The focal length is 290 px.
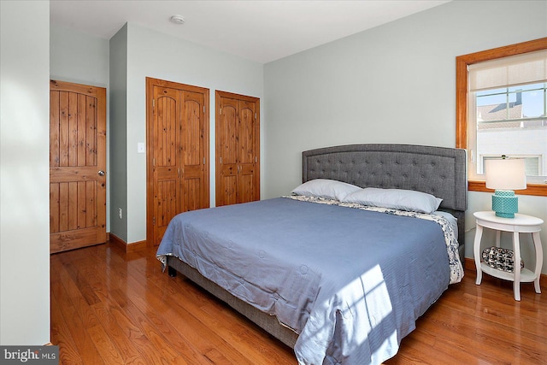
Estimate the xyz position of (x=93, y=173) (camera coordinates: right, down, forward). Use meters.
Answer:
(-2.26, -0.12, 3.67)

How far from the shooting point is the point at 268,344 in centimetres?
172

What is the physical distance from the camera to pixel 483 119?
286cm

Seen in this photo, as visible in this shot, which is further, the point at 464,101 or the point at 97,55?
the point at 97,55

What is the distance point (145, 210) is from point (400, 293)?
3.03 metres

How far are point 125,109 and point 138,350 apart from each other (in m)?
2.71

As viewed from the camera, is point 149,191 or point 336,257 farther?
point 149,191

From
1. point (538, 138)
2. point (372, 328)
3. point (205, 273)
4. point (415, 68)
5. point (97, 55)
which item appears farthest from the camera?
point (97, 55)

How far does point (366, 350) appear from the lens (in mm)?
1302

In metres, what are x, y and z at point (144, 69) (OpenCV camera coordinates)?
(-1.54, -1.34, 3.47)

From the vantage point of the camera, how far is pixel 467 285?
2.55 meters

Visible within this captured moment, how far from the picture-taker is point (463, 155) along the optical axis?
2.77 meters

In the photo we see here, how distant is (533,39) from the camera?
2461 millimetres

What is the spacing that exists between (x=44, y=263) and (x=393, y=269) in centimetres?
188

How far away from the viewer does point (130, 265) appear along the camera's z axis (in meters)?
3.00

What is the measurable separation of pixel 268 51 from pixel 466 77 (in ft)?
8.49

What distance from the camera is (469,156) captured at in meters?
2.90

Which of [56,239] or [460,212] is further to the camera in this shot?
[56,239]

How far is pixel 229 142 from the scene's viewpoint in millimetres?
4438

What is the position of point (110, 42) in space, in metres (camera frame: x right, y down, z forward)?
(-2.12, -1.83, 3.81)

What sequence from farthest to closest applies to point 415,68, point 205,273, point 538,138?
point 415,68
point 538,138
point 205,273

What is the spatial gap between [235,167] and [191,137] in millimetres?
867

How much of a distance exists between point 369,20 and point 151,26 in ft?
8.28
